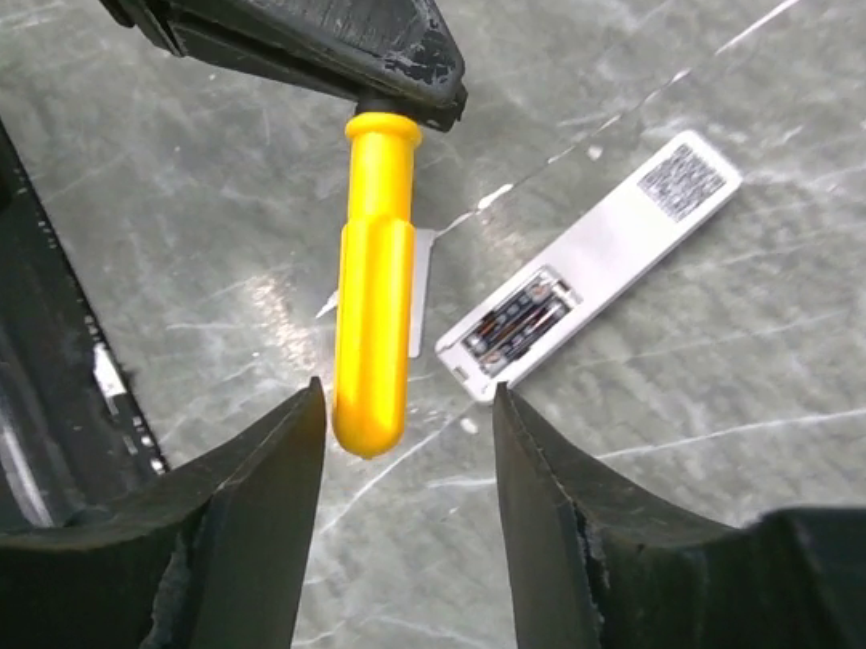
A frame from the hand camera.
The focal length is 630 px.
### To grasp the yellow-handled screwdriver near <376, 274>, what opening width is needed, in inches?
0.6 in

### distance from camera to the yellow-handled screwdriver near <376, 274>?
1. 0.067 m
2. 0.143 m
2. 0.143 m

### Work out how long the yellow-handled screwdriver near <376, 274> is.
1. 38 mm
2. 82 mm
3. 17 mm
2. 82 mm

